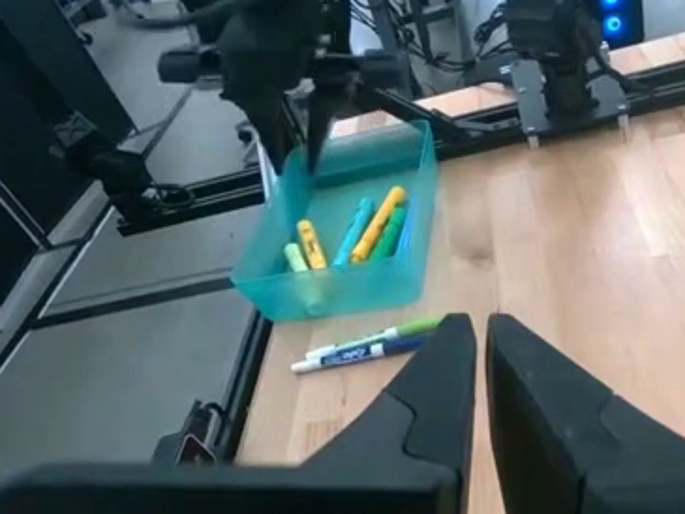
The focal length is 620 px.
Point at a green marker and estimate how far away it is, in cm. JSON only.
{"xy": [410, 329], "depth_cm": 56.3}
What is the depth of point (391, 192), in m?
0.724
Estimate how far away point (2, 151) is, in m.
2.789
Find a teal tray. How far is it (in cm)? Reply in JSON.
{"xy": [372, 160], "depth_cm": 78.6}
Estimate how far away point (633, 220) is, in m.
0.597
